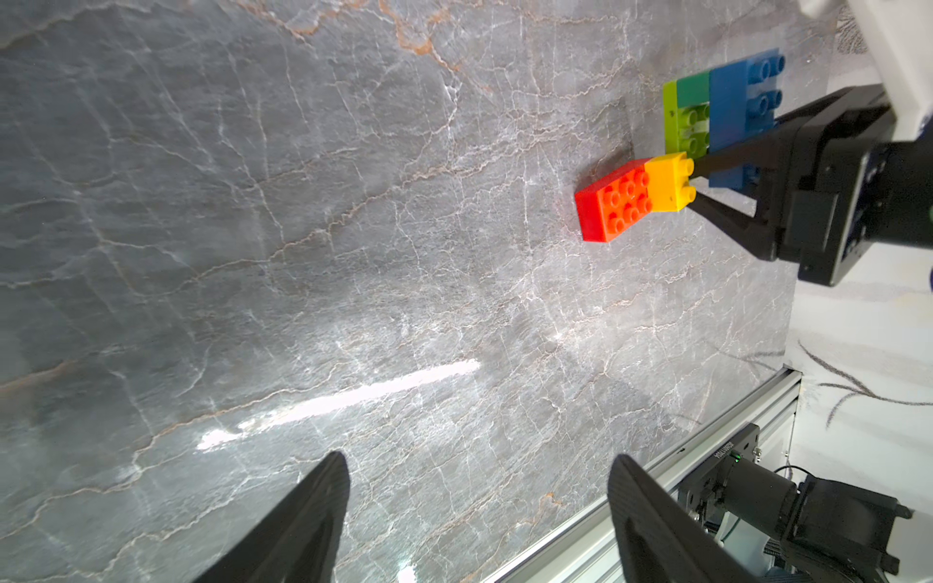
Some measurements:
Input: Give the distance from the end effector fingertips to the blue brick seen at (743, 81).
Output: 22.8 cm.
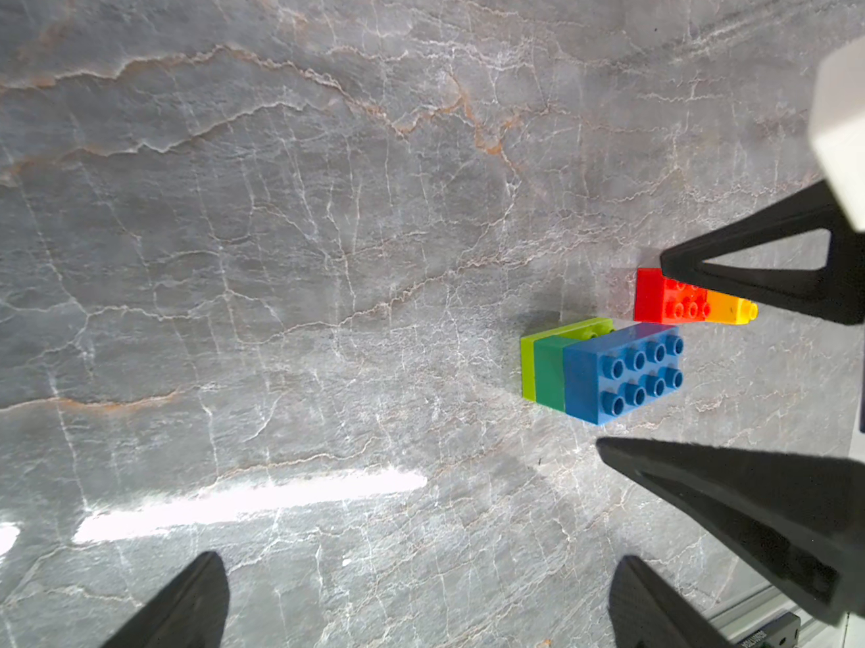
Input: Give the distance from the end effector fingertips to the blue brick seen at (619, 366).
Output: 14.2 cm.
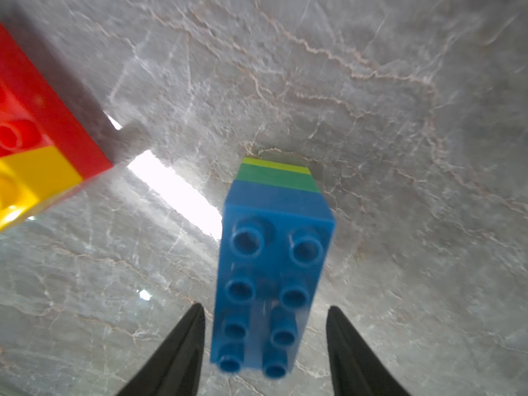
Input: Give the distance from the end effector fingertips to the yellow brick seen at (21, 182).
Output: 9.8 cm.
